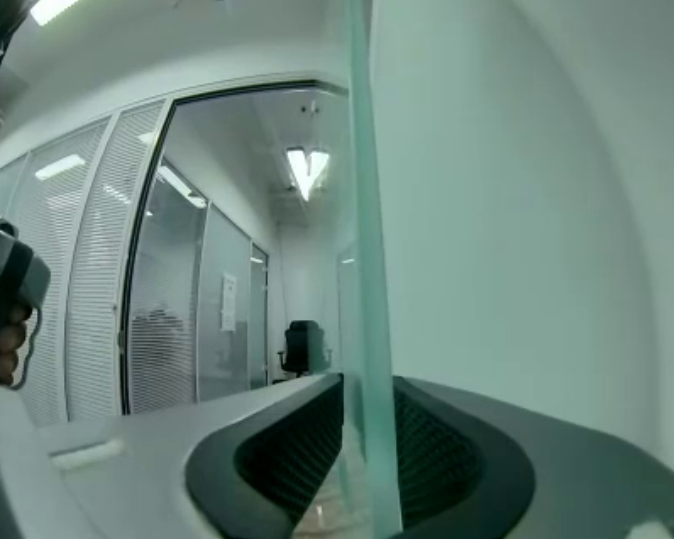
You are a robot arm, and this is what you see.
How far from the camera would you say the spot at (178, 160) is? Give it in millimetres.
1831mm
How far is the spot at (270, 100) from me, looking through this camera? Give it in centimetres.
252.3cm
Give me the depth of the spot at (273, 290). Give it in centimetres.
429.8cm
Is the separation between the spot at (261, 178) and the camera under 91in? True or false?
False
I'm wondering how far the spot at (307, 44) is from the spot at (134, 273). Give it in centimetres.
140.8cm
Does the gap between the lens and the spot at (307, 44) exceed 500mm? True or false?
True
